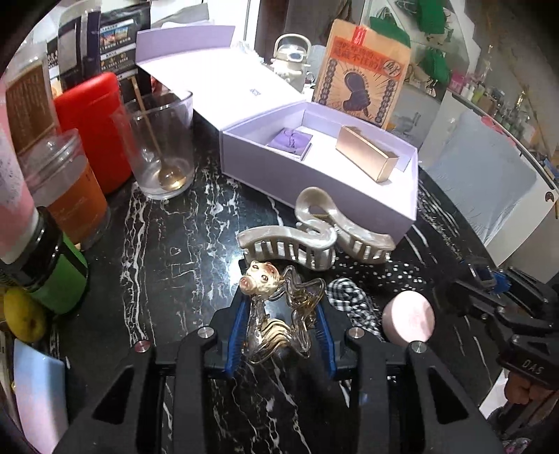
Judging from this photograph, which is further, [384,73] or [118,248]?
[384,73]

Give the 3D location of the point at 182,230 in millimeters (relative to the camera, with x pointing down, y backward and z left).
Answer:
(-6, -198, 95)

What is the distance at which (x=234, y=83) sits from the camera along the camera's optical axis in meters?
0.261

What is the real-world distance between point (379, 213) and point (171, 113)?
208 mm

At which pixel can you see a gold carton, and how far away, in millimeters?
[367, 157], 284 millimeters

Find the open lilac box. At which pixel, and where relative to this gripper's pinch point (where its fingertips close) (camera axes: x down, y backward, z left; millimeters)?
(278, 165), offset (-106, -77, 0)

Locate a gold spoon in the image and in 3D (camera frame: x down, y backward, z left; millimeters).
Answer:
(172, 177), at (-63, -204, 113)

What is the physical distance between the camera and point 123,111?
15.4 centimetres

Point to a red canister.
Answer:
(94, 126)

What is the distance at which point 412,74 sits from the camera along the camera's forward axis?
1.471 m

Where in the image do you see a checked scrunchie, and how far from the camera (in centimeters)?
(349, 300), 14.5 centimeters

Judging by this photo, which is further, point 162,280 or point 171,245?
point 171,245

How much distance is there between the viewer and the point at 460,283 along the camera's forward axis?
10.6 centimetres

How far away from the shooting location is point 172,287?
0.161 metres

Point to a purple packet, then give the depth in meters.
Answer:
(290,141), 0.294 meters

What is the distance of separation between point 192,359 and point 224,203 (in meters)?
0.187

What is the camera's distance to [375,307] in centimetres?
17.2

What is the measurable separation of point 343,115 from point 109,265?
0.409 meters

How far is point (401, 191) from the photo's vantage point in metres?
0.289

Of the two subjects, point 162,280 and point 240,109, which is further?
point 240,109

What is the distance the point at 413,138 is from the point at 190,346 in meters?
2.442

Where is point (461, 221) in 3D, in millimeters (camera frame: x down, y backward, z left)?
(-27, -282, -329)

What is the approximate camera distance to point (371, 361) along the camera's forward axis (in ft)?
0.197
